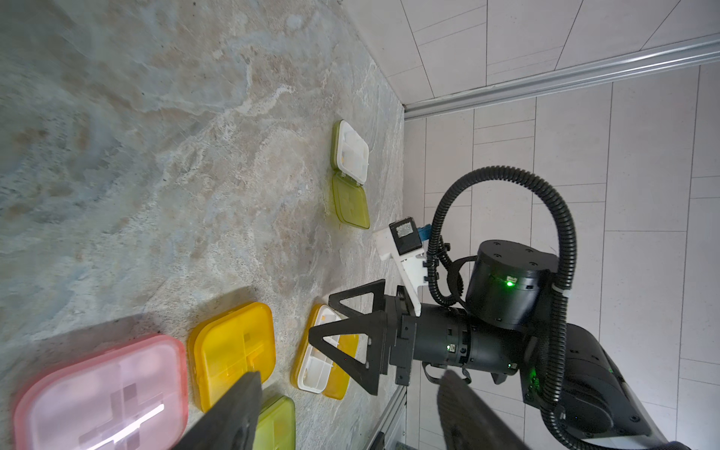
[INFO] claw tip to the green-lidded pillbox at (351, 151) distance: 0.324 metres.
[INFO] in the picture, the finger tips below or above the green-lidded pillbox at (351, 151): Below.
